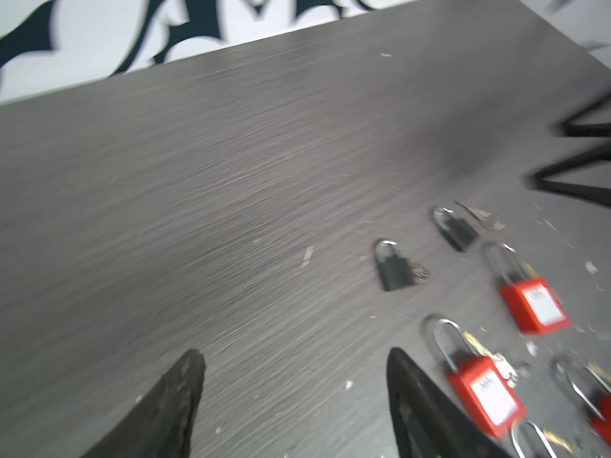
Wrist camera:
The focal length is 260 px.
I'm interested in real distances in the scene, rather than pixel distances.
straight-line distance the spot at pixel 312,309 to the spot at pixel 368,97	11.9 inches.
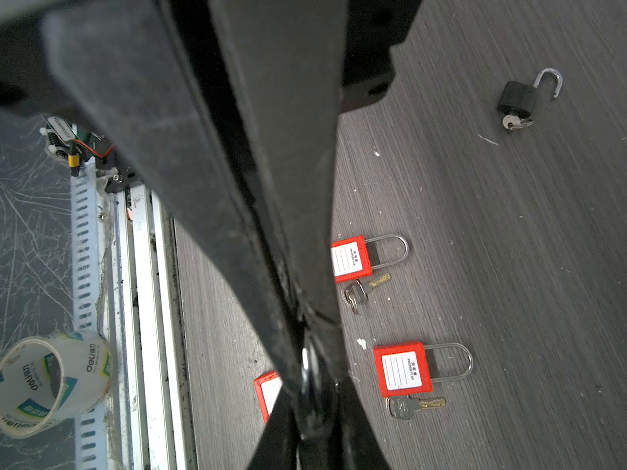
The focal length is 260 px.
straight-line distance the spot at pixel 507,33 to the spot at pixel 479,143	5.3 inches.
